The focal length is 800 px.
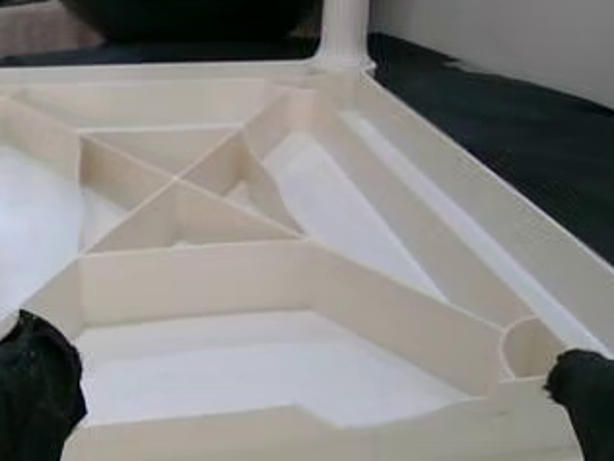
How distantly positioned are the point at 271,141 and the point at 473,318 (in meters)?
0.241

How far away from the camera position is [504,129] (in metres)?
0.574

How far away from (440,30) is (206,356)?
0.586m

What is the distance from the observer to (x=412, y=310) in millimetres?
253

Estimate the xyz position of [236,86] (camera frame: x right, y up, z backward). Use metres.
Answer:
(-0.043, 0.086, -0.481)

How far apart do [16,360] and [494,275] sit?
0.228 m

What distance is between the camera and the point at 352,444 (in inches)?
7.27

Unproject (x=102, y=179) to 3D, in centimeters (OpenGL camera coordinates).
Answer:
(-9.8, 2.4, -37.3)

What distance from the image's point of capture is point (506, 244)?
1.042ft

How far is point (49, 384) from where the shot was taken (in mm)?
94

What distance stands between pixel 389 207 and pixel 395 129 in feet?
0.252

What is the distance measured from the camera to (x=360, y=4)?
55.9cm

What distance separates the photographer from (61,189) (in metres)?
0.375

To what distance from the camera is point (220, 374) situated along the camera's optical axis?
0.786ft

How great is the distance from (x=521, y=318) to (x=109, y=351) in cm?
13.4

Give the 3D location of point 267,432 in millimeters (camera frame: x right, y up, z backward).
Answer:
(-9, -47, -180)

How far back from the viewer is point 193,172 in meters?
0.362
